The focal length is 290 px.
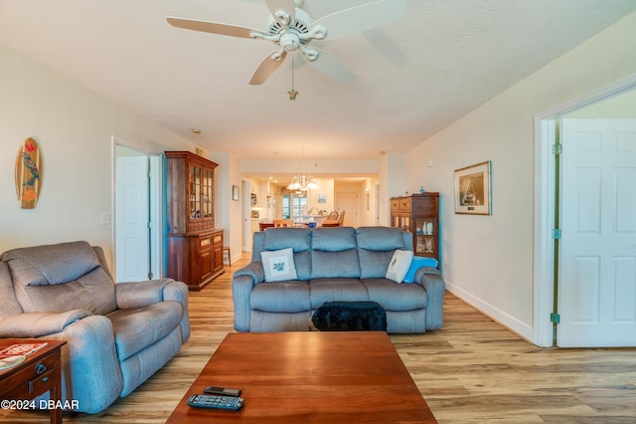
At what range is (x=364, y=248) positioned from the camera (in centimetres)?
354

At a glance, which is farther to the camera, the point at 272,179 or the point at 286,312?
the point at 272,179

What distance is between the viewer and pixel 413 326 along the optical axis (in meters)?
2.89

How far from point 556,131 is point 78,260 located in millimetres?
4312

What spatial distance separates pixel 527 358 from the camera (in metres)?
2.48

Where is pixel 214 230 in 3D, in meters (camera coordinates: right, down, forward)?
(-1.92, 0.34, 5.34)

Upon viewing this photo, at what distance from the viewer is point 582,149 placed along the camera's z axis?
8.63 ft

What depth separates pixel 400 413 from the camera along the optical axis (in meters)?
1.18

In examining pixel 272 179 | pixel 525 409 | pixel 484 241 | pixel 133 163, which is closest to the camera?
pixel 525 409

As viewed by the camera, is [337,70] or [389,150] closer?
[337,70]

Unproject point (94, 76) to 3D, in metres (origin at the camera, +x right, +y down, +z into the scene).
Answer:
(-2.15, -1.31, 2.79)

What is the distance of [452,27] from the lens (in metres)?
2.03

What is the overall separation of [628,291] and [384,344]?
8.32 ft

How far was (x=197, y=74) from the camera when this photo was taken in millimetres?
2738

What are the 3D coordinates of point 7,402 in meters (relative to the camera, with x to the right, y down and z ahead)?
(-1.41, 0.87, 1.31)

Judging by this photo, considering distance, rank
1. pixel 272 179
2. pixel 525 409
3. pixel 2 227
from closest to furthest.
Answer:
pixel 525 409, pixel 2 227, pixel 272 179

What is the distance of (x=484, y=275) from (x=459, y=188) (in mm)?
1276

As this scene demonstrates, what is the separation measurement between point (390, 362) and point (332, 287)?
4.58 ft

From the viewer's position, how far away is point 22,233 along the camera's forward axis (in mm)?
2439

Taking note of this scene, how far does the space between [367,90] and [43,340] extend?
3236mm

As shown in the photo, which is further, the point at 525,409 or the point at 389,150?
the point at 389,150

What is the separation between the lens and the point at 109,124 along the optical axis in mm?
3414

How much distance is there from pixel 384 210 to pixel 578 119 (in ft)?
14.3
